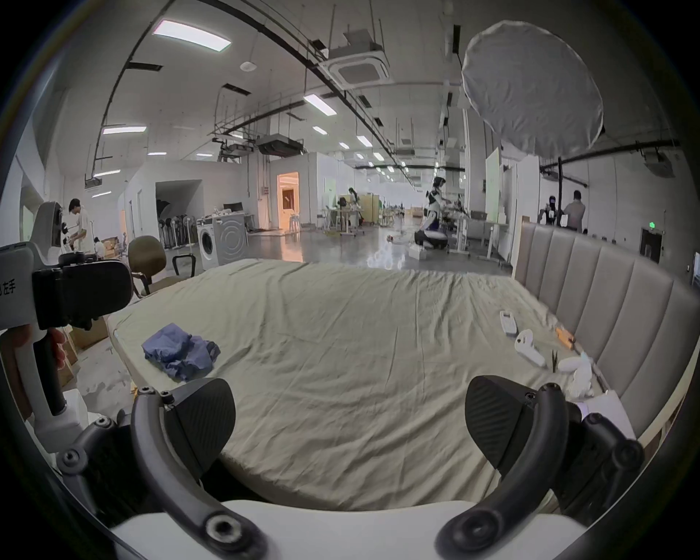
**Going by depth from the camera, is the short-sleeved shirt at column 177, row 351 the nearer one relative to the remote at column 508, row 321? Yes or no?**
yes

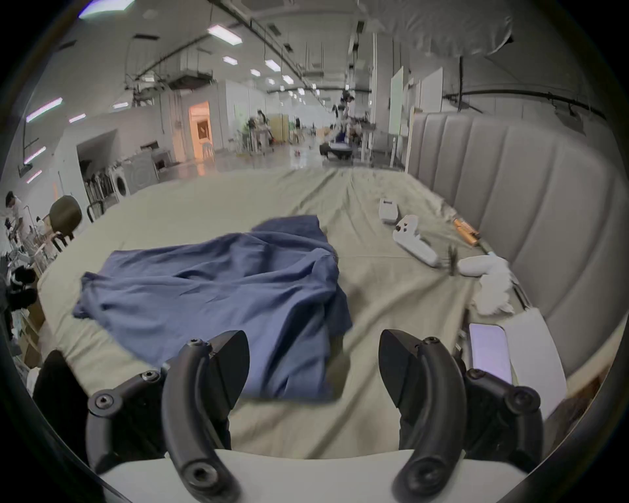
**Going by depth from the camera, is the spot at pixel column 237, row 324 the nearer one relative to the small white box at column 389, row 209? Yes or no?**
yes

